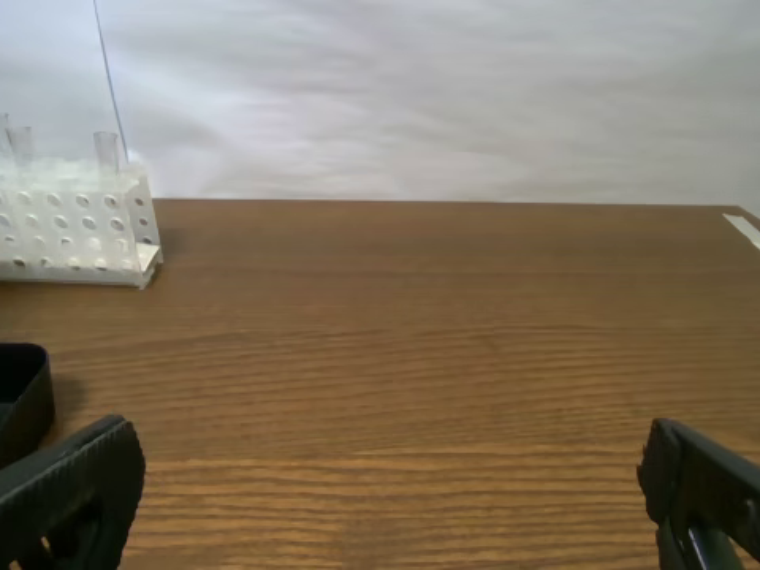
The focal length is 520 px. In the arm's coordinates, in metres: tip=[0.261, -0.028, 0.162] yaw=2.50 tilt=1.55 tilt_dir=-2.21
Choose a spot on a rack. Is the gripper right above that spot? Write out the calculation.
Rack: pixel (29, 235)
Going straight down, the gripper lands: below the image
Gap right in the image ≈ -0.294 m
Gap up in the image ≈ 0.307 m
Image right, in the arm's axes = (cos(yaw), sin(yaw)) = (cos(2.50), sin(2.50)) = (-0.801, 0.598)
Image up, in the arm's axes = (-sin(yaw), cos(yaw)) = (-0.598, -0.801)
Move = gap right * image right + gap up * image up = -0.294 * (-0.801, 0.598) + 0.307 * (-0.598, -0.801) = (0.052, -0.422) m
New position = tip + move = (0.261, -0.028) + (0.052, -0.422) = (0.313, -0.450) m
Length of the move = sqrt(0.052^2 + (-0.422)^2) = 0.425 m
Lined up (within 0.02 m)? 0.425 >= 0.02, so no
